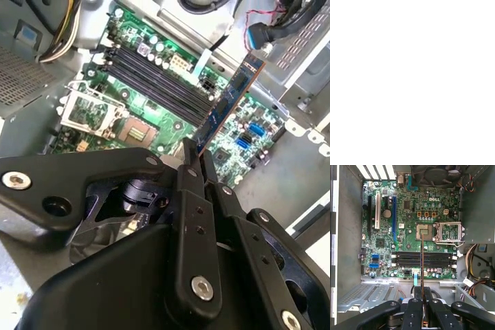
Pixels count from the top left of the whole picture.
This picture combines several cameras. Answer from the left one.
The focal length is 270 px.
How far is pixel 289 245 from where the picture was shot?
10.1 centimetres

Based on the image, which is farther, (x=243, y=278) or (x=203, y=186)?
(x=203, y=186)

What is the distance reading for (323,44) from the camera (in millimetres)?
174

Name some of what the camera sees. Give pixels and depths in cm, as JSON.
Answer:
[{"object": "bluish stick", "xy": [229, 103], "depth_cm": 14.0}, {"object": "motherboard", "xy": [240, 137], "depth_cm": 34.4}]

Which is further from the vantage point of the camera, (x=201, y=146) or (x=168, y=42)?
(x=168, y=42)

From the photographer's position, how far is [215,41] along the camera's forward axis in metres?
0.307

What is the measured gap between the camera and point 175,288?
0.060 meters

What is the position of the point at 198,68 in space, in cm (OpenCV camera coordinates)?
(3.6, -10.3, 29.0)

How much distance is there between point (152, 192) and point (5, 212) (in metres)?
0.057

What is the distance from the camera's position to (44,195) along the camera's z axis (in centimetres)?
7.2

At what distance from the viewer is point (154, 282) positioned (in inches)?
2.62

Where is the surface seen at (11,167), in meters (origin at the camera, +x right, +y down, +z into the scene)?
(-0.041, 0.001, 0.075)

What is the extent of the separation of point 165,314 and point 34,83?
10.27 inches

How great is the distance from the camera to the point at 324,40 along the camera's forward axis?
17.2 centimetres

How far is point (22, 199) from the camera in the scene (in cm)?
6.8

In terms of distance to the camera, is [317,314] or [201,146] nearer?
[317,314]

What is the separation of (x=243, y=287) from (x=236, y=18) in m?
0.296

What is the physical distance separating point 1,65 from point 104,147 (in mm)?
150
